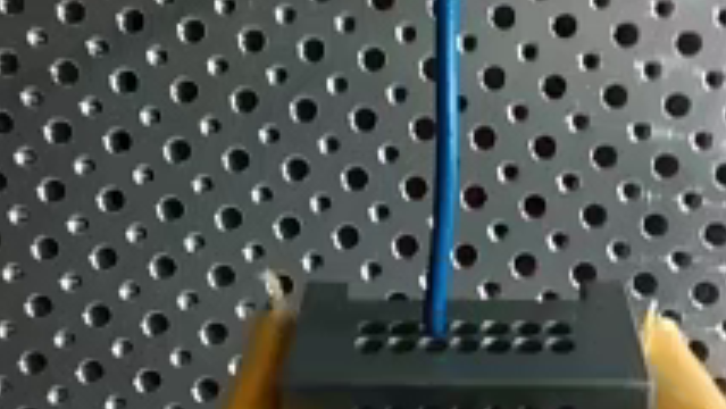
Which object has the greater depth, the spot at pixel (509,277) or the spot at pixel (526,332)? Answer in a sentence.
The spot at pixel (509,277) is further away.
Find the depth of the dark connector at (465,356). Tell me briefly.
Somewhere near 11.3 centimeters.
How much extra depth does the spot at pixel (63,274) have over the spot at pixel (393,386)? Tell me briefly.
Looks like 24.9 centimeters.
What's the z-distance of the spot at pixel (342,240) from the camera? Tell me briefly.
35.7 centimeters from the camera.
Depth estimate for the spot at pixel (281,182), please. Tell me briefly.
Estimated at 34.5 centimeters.
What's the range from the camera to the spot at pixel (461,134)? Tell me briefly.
Looks like 33.5 centimeters.
